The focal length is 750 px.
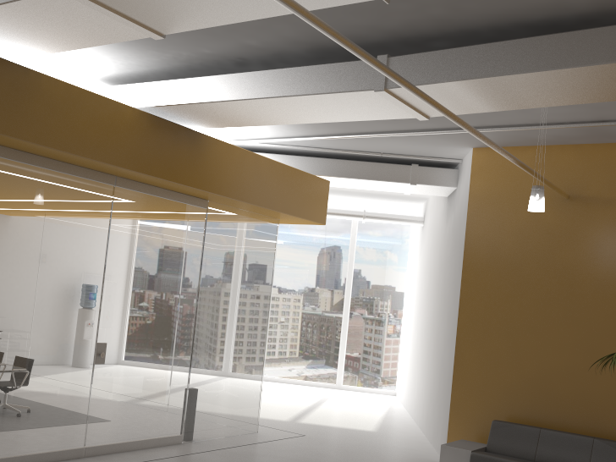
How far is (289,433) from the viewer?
11.5 metres

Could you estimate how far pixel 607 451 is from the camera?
915 centimetres

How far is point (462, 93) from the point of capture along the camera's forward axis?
6852 mm

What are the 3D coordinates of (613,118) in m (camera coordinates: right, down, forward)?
(3.49, -1.29, 8.90)

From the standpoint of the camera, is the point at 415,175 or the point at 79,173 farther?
the point at 415,175

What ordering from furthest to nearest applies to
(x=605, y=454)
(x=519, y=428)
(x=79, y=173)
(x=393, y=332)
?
(x=393, y=332)
(x=519, y=428)
(x=605, y=454)
(x=79, y=173)

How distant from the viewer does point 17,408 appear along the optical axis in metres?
7.63

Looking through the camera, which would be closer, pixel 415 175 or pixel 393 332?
pixel 415 175

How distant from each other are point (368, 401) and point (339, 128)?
27.1 feet

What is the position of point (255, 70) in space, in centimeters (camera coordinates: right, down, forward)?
(-58, -175, 827)

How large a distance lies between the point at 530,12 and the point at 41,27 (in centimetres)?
402

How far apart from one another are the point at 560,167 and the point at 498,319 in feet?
7.21

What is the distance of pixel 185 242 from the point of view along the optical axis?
981 cm

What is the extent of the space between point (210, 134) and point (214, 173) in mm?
2011

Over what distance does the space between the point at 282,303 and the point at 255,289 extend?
7.86 meters

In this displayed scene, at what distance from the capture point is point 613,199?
9931 millimetres

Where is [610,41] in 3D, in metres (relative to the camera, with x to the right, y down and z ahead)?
(2.28, -1.43, 5.90)

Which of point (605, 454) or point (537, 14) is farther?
point (605, 454)

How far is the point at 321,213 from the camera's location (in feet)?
38.5

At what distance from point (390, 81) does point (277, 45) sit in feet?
4.17

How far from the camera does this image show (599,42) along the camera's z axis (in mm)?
5944

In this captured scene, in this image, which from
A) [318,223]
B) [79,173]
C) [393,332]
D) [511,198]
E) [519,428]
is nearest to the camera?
[79,173]

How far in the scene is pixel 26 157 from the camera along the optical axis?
7.65 metres
